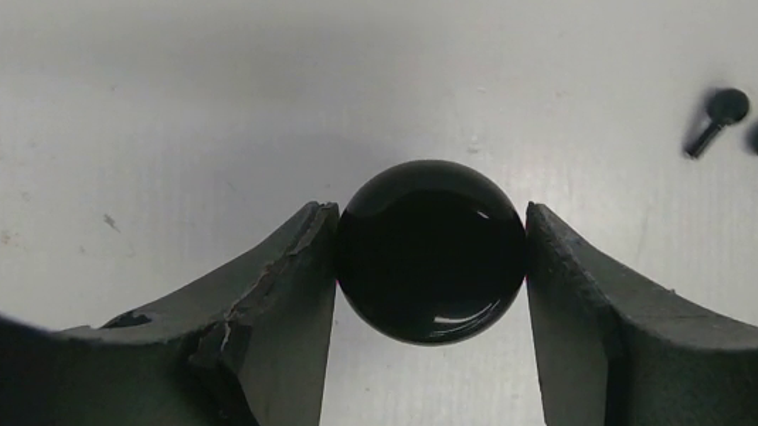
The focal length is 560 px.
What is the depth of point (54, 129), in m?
0.196
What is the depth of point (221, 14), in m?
0.204
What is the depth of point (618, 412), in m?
0.071
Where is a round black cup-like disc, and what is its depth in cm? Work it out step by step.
Location: (430, 261)
Edges: (337, 252), (524, 252)
Apparent size = 524 - 337 = 187 px
Physical size ~ 4.5 cm
Distance from the camera = focal length * physical size / apparent size = 560 * 4.5 / 187 = 13.5 cm
